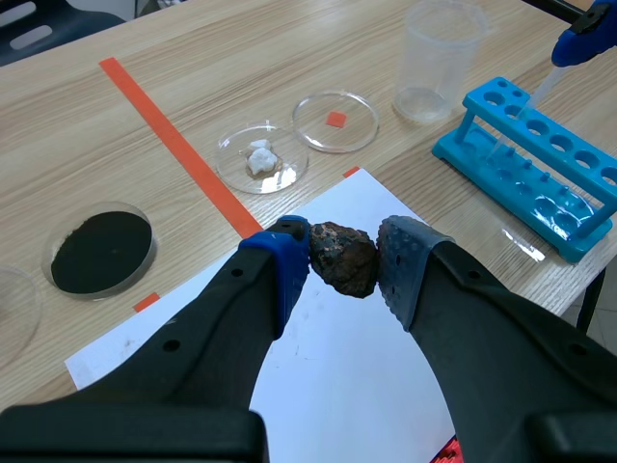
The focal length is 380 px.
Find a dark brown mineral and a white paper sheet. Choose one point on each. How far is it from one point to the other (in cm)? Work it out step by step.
Dark brown mineral: pixel (339, 253), depth ~ 13.9 cm
White paper sheet: pixel (366, 387), depth ~ 26.8 cm
Difference across the image ~ 10.4 cm
Depth difference = 26.8 - 13.9 = 12.9 cm
Total distance = sqrt(difference across the image**2 + depth difference**2) = sqrt(10.4**2 + 12.9**2) = 16.6 cm
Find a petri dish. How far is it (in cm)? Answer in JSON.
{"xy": [101, 251], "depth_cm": 31.9}
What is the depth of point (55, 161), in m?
0.376
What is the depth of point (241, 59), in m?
0.471
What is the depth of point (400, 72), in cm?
39.7
